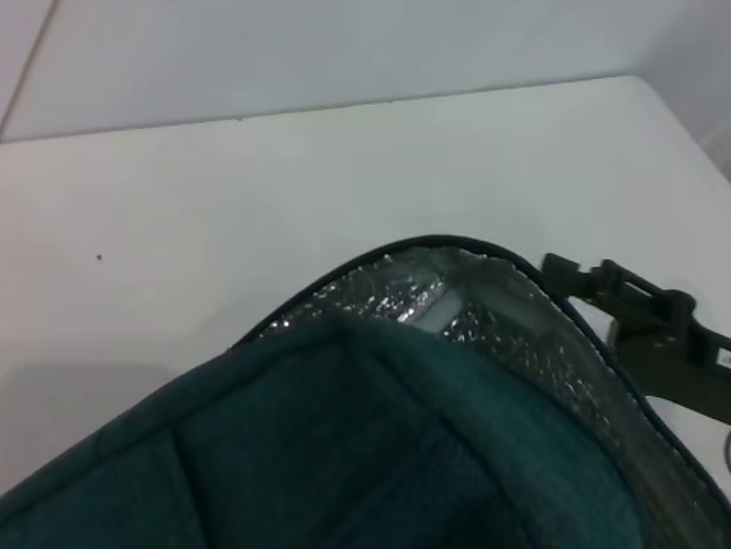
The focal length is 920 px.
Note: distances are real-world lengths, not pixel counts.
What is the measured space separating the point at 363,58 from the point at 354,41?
2.5cm

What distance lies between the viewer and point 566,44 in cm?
69.9

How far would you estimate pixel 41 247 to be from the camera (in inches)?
15.95

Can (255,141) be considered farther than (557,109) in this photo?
No

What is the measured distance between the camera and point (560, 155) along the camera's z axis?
700mm

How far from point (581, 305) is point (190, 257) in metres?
0.28

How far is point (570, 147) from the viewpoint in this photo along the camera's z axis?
0.71 m

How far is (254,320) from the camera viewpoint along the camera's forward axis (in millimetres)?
449

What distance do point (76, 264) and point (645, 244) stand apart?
0.44 meters

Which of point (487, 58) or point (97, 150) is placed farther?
point (487, 58)

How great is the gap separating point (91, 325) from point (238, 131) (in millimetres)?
162

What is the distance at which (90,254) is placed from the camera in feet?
1.37

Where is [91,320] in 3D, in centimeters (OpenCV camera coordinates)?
(-11.6, 2.0, 39.9)

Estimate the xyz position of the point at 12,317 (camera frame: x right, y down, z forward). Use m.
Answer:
(-0.142, 0.017, 0.379)

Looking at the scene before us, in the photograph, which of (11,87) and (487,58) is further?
(487,58)

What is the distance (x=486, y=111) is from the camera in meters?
0.67

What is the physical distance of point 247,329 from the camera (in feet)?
1.46
